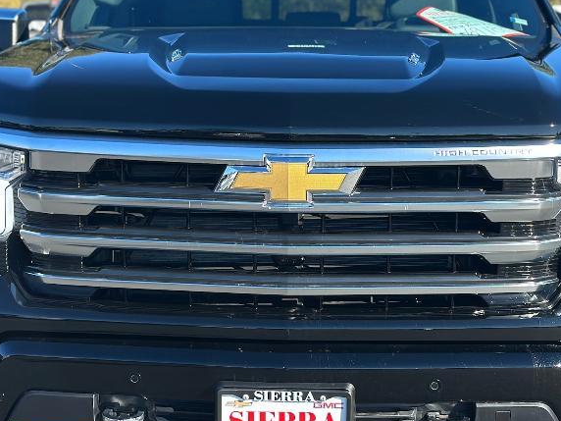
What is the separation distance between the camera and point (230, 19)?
452cm

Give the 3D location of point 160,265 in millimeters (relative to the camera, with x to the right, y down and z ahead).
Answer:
(-302, 138, 3171)

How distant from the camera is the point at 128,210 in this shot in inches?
124

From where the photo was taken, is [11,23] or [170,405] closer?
[170,405]

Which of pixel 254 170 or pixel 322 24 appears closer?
pixel 254 170

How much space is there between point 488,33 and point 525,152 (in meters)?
1.22

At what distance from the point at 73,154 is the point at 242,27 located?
133 cm

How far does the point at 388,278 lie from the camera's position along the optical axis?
3106 mm

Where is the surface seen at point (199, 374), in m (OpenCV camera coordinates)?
(-0.20, 0.40, 3.06)

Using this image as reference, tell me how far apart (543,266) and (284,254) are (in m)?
0.66

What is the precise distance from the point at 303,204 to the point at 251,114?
26 cm

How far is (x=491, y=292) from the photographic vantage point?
10.2ft

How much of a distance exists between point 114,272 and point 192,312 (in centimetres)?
22

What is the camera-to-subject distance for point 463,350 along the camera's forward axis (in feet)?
10.1

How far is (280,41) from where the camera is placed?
3.88 metres

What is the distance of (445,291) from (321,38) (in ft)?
3.84

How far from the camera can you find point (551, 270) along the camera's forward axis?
3.17 m

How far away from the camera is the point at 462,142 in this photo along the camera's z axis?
3.07m

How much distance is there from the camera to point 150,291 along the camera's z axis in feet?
10.3

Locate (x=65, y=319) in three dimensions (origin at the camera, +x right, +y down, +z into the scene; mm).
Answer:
(-531, 268, 3111)
